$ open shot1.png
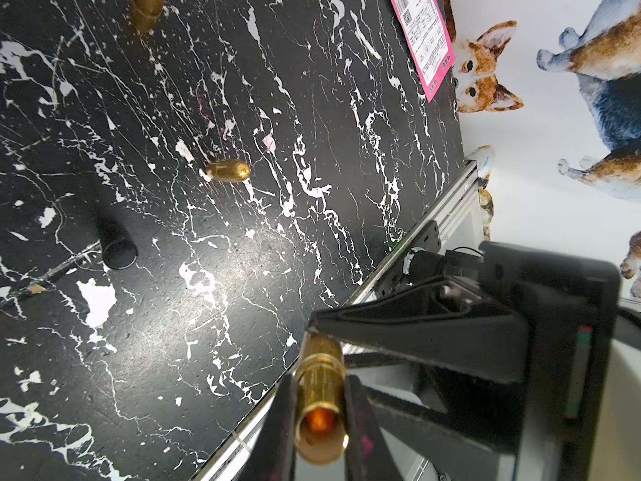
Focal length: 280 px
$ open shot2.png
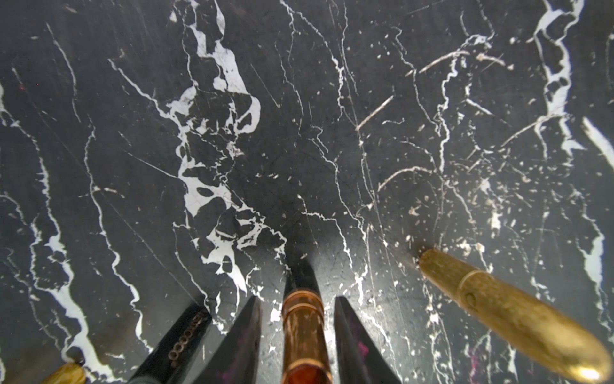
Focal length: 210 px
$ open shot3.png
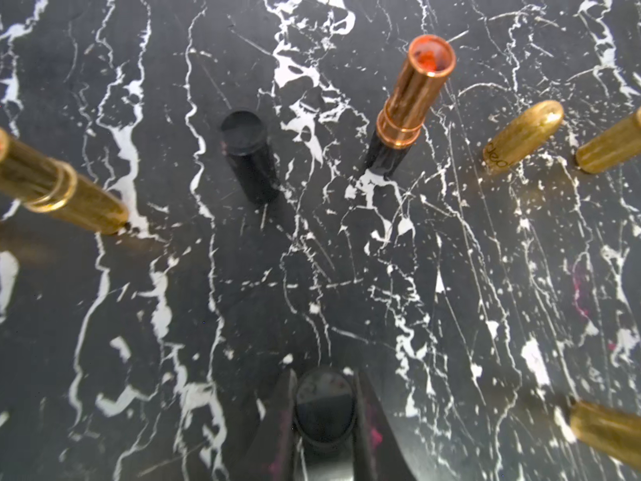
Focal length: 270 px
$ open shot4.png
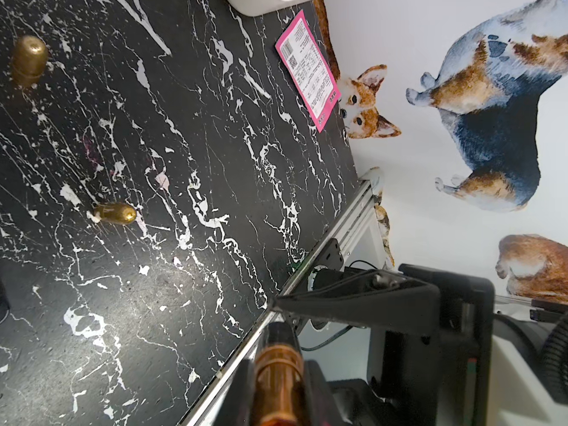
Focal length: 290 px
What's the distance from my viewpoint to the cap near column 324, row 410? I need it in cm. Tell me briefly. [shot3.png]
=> 7.6 centimetres.
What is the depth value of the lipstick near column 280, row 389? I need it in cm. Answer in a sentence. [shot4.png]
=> That's 8.4 centimetres.
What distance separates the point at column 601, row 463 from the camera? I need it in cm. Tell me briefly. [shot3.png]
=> About 12.0 centimetres.
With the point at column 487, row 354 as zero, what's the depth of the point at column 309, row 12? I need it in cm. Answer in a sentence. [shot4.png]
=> The point at column 309, row 12 sits 40.1 centimetres further back.
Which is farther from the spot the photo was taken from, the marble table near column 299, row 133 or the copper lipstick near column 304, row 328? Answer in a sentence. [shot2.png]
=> I'd go with the marble table.
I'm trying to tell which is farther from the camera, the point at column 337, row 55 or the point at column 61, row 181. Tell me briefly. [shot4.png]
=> The point at column 337, row 55, I'd say.
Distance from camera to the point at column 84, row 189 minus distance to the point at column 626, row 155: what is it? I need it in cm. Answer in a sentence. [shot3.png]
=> That's about -2.3 centimetres.
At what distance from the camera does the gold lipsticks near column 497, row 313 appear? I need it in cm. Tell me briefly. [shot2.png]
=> About 8.1 centimetres.
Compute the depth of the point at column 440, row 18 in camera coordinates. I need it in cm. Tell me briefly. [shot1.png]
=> 46.7 centimetres.
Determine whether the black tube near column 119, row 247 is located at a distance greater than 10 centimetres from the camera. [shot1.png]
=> Yes
